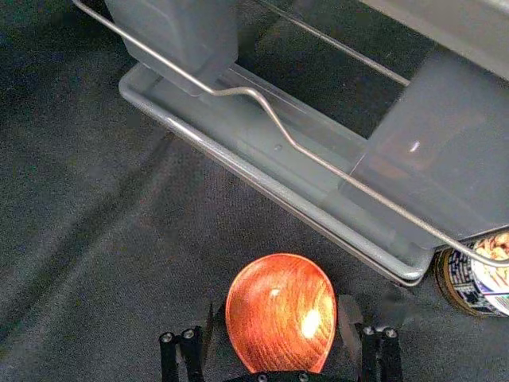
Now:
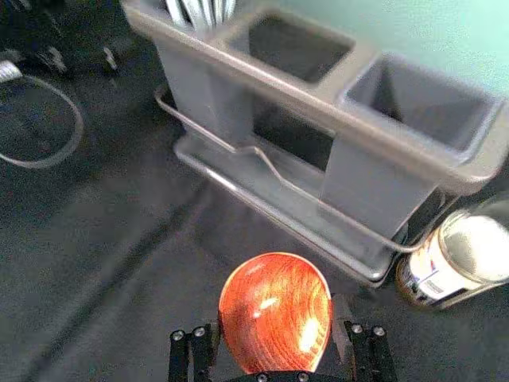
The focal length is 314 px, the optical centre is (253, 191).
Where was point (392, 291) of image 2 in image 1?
[430, 291]
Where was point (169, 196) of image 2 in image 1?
[115, 159]
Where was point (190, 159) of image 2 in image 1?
[143, 102]
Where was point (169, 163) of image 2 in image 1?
[112, 107]
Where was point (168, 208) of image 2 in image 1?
[114, 177]
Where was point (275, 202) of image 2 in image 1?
[271, 169]
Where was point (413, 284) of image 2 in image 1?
[473, 292]
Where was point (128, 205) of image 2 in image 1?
[52, 172]
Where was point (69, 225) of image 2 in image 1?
out of view
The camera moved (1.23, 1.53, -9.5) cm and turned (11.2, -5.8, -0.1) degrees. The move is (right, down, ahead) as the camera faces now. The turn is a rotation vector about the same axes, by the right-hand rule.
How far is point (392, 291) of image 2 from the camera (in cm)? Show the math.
Same point in image 1: (430, 291)
Lens distortion: small
With the camera's turn undone = (430, 291) rotated by (-11.2, 5.8, 0.1) degrees = (494, 375)
Disparity in x = 494 - 392 = 102 px
Pixels from centre = 494 - 253 = 241 px
Depth = (focal length * move right - pixels from centre * move ahead) / disparity = (314 * 1.23 - 241 * (-9.5)) / 102 = (386.22 - (-2289.5)) / 102 = 2675.72 / 102 = 26.2 cm
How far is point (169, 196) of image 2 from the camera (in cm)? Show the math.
Same point in image 1: (115, 159)
Lens distortion: small
With the camera's turn undone = (115, 159) rotated by (-11.2, 5.8, 0.1) degrees = (152, 220)
Disparity in y = 220 - 196 = 24 px
Pixels from centre = 220 - 191 = 29 px
Depth = (focal length * move down - pixels from centre * move ahead) / disparity = (314 * 1.53 - 29 * (-9.5)) / 24 = (480.42 - (-275.5)) / 24 = 755.92 / 24 = 31.5 cm
